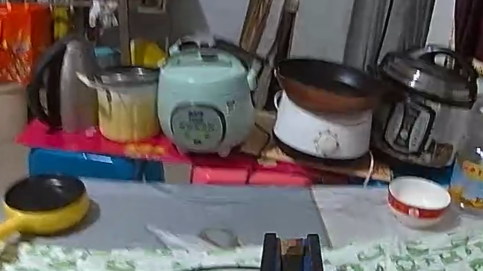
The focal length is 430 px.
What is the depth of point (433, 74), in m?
0.956
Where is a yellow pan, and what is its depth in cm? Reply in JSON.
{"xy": [38, 204], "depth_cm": 60.1}
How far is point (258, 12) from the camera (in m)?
2.322
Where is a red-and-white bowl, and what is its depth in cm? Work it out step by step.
Location: (416, 201)
Opposite edges: (387, 193), (446, 212)
Apparent size = sqrt((446 - 387)**2 + (212 - 193)**2) = 62 px
Actual size ~ 11.3 cm
Depth = focal length * actual size / apparent size = 430 * 11.3 / 62 = 78.4 cm
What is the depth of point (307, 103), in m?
0.893
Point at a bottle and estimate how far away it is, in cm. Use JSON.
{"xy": [482, 160], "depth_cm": 78.1}
